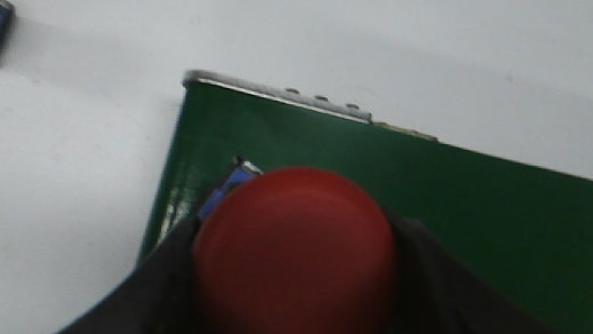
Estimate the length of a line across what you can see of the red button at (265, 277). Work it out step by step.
Real size: about 3.7 cm
Edges: (195, 277), (393, 277)
Size in pixels = 393 - 195 = 198 px
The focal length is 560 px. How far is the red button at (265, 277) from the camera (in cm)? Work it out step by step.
Distance = focal length * real size / size in pixels = 560 * 3.7 / 198 = 10.5 cm
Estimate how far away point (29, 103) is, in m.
0.28
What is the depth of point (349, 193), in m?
0.11
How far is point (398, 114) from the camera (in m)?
0.32
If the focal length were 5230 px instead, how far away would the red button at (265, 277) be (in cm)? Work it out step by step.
Distance = focal length * real size / size in pixels = 5230 * 3.7 / 198 = 97.7 cm
